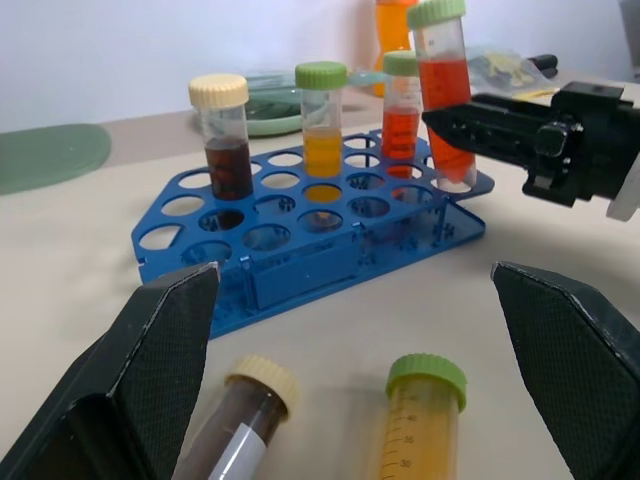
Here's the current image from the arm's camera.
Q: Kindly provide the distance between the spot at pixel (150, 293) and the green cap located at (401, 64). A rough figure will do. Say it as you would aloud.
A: two hundred fifty-four millimetres
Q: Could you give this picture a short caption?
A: Robot grippers and colorful capped tubes
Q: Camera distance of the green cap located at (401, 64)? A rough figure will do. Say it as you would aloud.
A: two hundred seventy-four millimetres
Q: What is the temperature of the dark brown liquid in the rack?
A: I can't tell its temperature from a photo.
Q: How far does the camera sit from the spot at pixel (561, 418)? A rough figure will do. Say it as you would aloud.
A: seventy-four millimetres
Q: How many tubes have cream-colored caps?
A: Two tubes have cream-colored caps.
